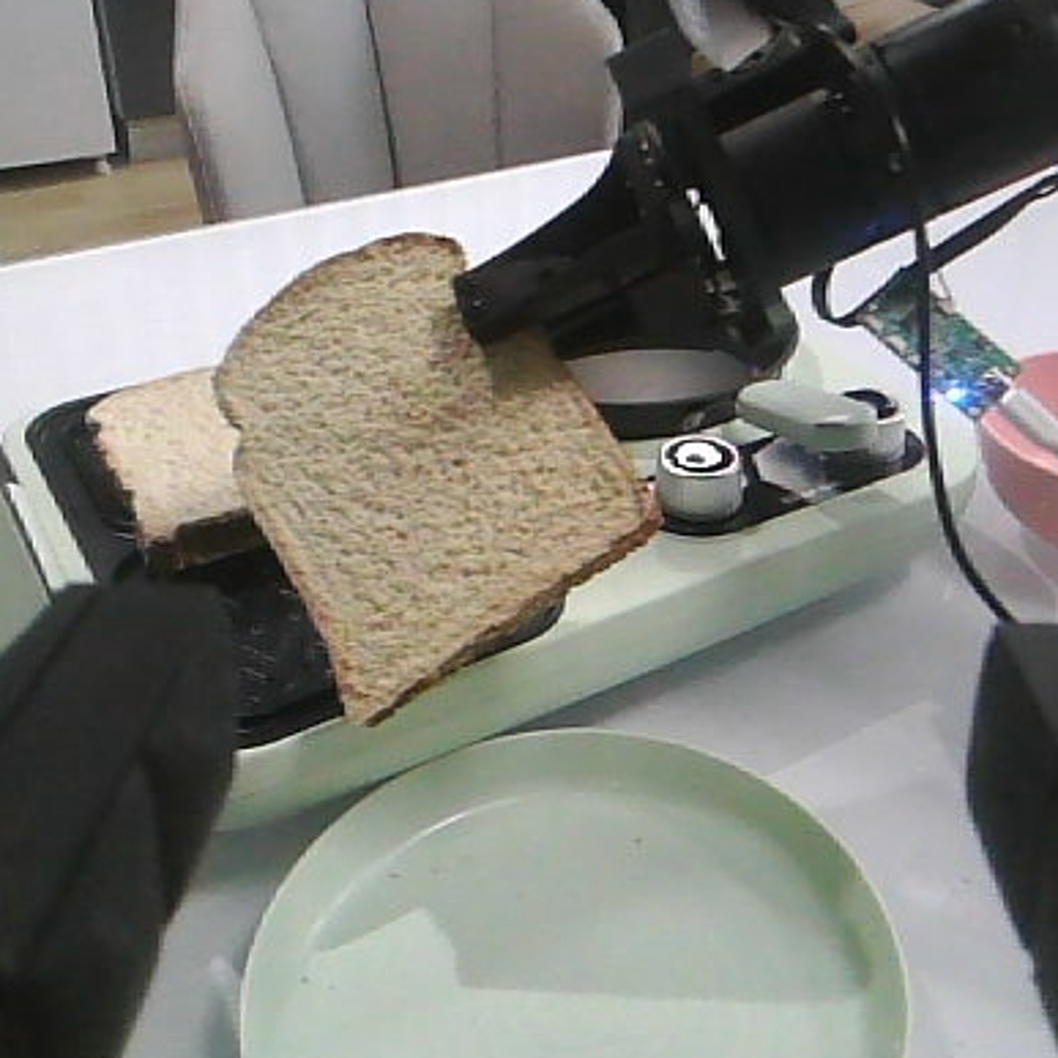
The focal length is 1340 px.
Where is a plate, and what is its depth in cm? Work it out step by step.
Location: (559, 914)
Endpoints: (266, 914), (884, 914)
Span in the image = 884 - 266 = 618 px
True span ≈ 17.8 cm
Depth = focal length × true span / span in the image = 1340 × 17.8 / 618 = 38.6 cm
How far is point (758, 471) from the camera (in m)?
0.523
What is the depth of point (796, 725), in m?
0.491
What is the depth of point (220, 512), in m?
0.476
